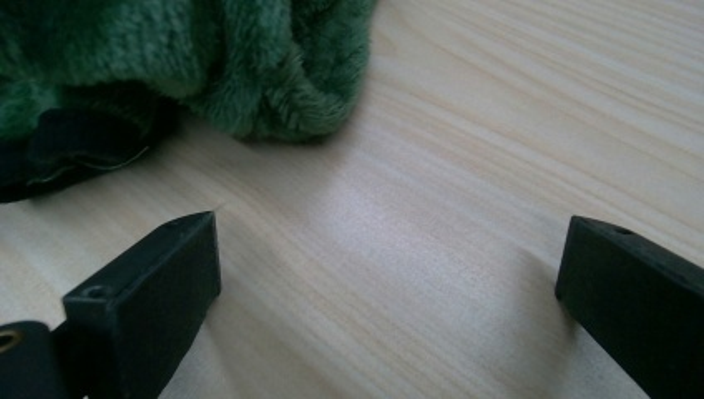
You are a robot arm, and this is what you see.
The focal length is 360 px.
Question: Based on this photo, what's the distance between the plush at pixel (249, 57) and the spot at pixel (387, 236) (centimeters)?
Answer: 6.1 cm

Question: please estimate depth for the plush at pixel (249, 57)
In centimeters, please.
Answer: The camera is 8.9 cm from the plush at pixel (249, 57).

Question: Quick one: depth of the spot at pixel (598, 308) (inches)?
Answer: It's 2.9 in away.

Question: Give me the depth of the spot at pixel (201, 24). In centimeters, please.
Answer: It's roughly 8.0 cm from the lens.

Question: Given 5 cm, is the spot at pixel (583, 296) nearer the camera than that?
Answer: No.

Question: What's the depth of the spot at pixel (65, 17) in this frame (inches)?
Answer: Maybe 2.9 in.

